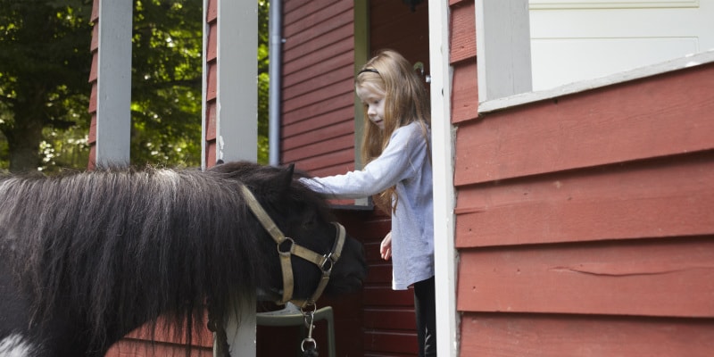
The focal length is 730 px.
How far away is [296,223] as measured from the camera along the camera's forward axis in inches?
106

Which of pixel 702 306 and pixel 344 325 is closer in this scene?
pixel 702 306

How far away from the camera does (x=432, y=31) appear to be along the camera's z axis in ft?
7.43

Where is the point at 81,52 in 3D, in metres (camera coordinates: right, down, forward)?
(-3.90, -1.79, 10.28)

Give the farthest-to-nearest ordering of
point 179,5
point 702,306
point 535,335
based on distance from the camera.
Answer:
point 179,5 > point 535,335 > point 702,306

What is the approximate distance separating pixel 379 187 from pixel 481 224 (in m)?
0.59

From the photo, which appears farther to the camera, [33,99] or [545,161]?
[33,99]

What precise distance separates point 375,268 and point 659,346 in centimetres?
314

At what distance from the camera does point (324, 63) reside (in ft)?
19.9

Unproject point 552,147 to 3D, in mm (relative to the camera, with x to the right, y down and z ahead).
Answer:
(508, -80, 1883)

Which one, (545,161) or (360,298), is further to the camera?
(360,298)

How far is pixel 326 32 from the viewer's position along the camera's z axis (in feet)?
19.8

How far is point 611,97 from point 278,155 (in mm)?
5207

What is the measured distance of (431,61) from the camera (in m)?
2.29

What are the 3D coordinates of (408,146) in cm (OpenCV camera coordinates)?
(18, -11, 260)

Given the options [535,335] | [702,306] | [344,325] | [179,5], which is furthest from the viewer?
[179,5]

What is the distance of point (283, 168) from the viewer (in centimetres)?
272

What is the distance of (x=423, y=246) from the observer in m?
2.53

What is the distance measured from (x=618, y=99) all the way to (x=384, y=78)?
110cm

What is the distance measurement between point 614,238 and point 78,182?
1733mm

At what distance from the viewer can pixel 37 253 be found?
2.27 metres

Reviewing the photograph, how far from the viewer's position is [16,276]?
2279mm

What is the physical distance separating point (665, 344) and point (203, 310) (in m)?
1.55
